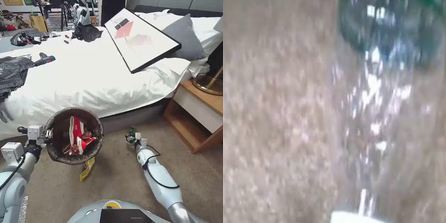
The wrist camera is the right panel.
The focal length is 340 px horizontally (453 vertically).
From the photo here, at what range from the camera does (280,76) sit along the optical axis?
0.217 meters

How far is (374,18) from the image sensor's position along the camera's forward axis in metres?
0.164

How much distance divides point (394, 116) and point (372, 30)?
3.3 centimetres

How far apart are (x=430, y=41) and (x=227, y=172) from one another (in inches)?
5.01

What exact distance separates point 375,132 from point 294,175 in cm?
5.8

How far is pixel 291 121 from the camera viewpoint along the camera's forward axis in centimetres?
20.6

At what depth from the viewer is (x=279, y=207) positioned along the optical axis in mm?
190

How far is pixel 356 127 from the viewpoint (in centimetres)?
16.3

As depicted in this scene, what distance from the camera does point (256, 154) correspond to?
20.1 cm

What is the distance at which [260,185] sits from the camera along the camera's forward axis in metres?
0.195

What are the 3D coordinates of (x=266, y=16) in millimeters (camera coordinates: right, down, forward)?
(-48, -51, 233)

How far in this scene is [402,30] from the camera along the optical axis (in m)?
0.163

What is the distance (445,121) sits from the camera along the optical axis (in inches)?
7.69

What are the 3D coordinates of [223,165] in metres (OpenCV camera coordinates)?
(-0.066, 0.024, 0.200)

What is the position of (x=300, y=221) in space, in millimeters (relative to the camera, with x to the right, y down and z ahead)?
(-19, 45, 187)
